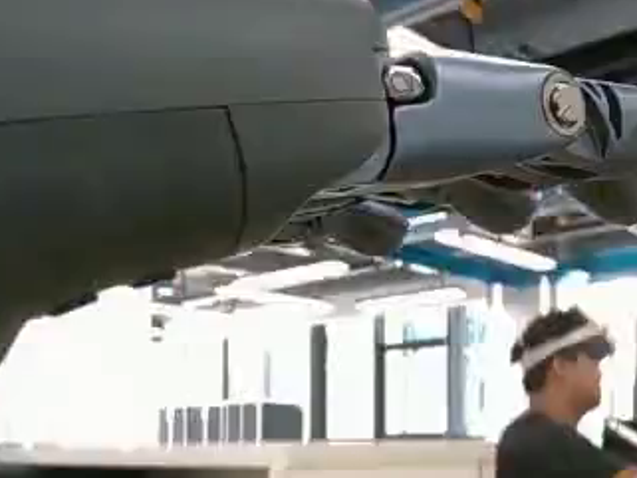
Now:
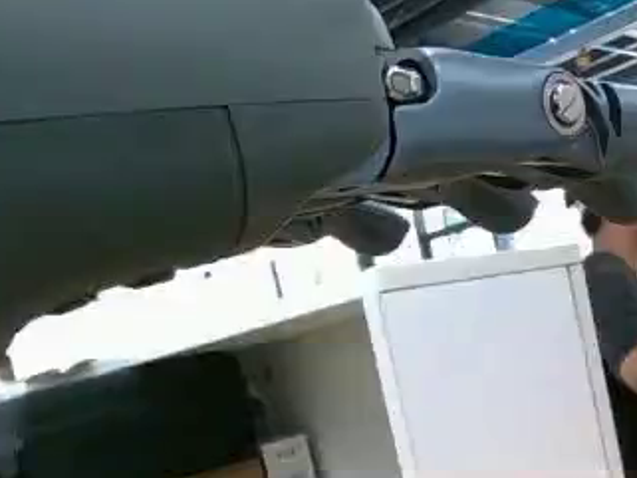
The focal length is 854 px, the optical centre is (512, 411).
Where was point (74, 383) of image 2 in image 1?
out of view
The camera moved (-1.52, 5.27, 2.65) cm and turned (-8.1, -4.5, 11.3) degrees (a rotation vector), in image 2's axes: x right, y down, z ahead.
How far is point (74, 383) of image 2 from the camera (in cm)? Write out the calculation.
Match in image 1: out of view, so can't triangulate
Depth ≈ 67.6 cm
